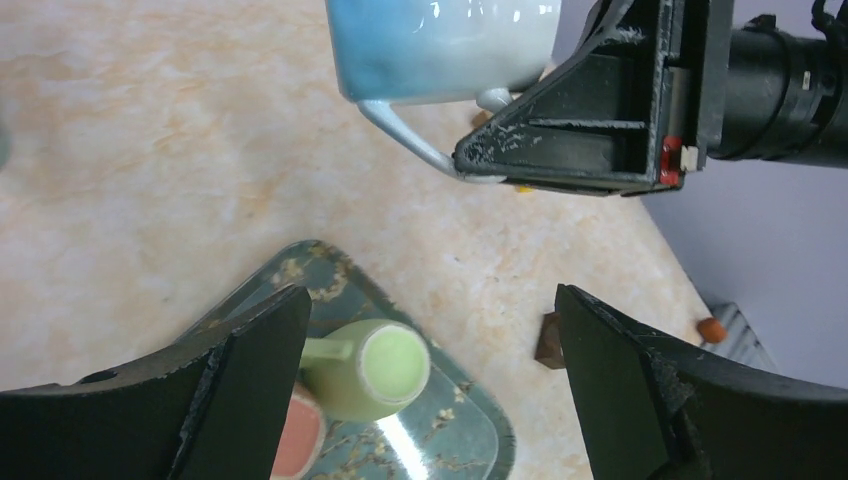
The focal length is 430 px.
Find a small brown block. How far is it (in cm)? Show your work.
Position in the image: (549, 347)
Endpoints: (544, 316), (550, 368)
Size in the image = √((550 − 544)² + (368 − 316)²) = 52 px
Actual size ≈ 6.1 cm
Depth = focal length × actual size / size in the image = 430 × 6.1 / 52 = 50.4 cm
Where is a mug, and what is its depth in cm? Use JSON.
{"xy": [422, 50], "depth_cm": 16.5}
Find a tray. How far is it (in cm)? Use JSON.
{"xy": [446, 440], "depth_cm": 41.5}
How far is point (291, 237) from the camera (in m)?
0.414
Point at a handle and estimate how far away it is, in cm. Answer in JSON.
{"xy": [493, 99], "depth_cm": 18.6}
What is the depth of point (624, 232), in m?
0.653
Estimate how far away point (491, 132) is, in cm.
18.5
